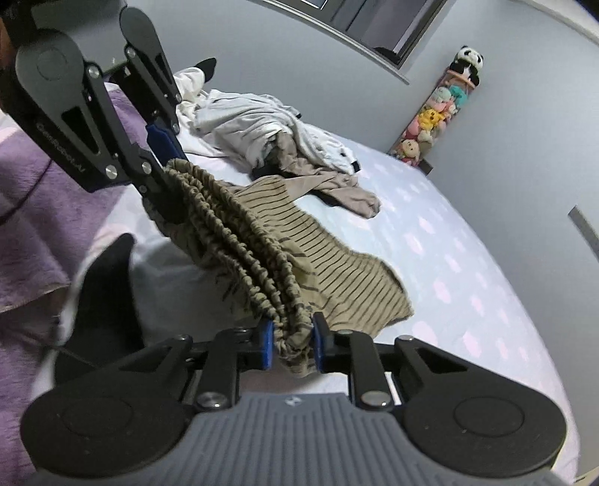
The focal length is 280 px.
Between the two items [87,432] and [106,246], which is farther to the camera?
[106,246]

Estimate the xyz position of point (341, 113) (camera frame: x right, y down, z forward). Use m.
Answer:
(0.321, -0.951, 1.715)

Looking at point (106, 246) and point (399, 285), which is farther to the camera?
point (399, 285)

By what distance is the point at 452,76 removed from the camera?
1.553m

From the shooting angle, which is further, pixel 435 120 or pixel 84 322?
pixel 435 120

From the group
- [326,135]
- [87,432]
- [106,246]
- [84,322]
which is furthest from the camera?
[326,135]

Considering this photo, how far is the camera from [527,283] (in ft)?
4.035

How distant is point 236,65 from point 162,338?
1.508m

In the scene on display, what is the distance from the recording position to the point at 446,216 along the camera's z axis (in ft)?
3.249

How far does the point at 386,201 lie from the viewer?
2.551 feet

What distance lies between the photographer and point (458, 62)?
1.500m

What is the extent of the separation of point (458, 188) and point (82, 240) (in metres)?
2.030

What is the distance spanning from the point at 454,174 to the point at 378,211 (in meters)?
1.454

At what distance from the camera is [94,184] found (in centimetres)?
10.6

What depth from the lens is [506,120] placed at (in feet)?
4.378

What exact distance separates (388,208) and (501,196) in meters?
1.253

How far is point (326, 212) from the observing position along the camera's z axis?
0.593 meters

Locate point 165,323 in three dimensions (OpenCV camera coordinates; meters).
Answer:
(-0.149, 0.080, 0.294)

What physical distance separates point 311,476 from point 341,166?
2.245 ft

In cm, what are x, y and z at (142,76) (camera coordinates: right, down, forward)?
(-9.4, -11.0, 12.9)

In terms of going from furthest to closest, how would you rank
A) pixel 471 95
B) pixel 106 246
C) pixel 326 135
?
1. pixel 471 95
2. pixel 326 135
3. pixel 106 246

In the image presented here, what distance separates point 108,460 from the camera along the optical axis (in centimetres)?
3.2

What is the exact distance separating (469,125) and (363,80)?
834mm
